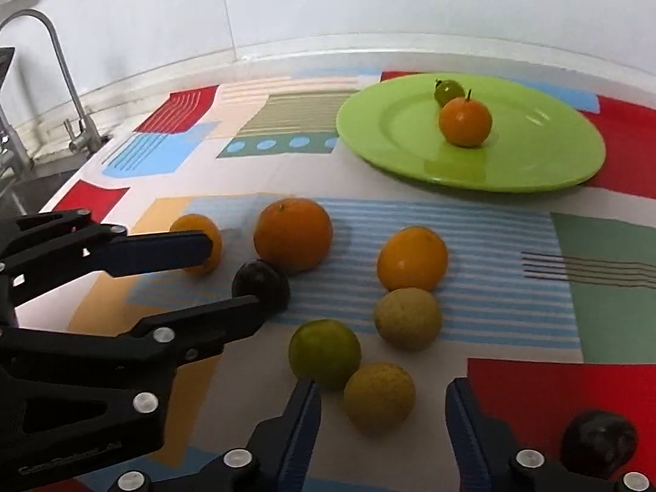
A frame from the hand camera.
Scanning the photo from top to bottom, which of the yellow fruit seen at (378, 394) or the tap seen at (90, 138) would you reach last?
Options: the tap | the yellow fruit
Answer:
the yellow fruit
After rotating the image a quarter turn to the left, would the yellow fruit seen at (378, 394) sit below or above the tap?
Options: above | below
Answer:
above
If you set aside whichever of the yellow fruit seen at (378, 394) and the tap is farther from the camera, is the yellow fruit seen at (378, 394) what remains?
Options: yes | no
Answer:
yes
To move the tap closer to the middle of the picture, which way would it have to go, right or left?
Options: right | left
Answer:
right
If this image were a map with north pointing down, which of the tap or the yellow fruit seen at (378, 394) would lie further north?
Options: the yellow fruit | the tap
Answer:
the yellow fruit
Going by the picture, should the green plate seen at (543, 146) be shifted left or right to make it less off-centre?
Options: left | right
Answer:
left
